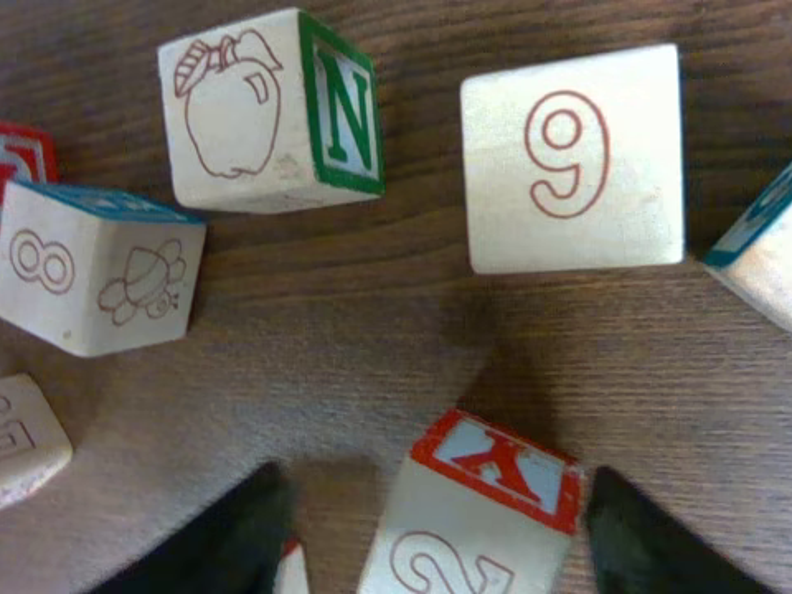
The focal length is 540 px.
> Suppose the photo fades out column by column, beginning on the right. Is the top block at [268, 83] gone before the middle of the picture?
no
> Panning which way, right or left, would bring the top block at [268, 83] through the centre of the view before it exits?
left
